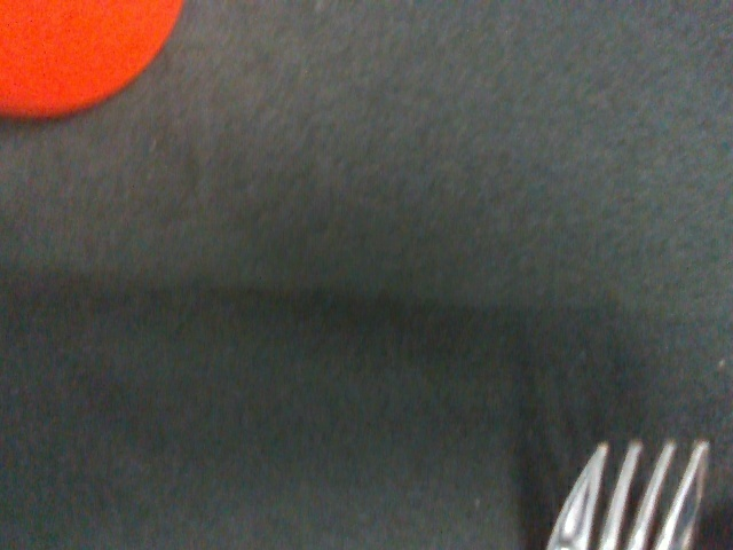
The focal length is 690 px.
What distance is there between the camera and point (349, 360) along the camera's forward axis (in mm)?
139

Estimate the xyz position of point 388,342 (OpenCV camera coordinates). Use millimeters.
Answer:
(4, 13, 139)

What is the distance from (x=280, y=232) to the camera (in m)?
0.139

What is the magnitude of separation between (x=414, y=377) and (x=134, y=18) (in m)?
0.088

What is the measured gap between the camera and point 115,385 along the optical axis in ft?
0.458

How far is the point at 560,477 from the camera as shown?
0.138 metres

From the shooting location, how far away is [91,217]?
0.457 ft

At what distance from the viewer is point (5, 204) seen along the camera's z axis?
14.0cm

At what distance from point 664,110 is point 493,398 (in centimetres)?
6.6

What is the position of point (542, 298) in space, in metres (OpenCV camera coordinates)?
(0.035, 0.004, 0.138)

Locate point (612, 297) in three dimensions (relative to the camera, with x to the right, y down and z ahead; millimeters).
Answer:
(48, 4, 138)

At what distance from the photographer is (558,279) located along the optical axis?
0.138 metres

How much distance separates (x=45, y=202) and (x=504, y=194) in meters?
0.091

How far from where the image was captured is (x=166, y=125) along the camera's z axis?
0.139 meters

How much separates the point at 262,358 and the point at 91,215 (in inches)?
1.74

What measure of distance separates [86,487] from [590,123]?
12.3 cm

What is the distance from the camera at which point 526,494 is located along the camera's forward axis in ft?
0.455

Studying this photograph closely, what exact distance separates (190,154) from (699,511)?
123 millimetres
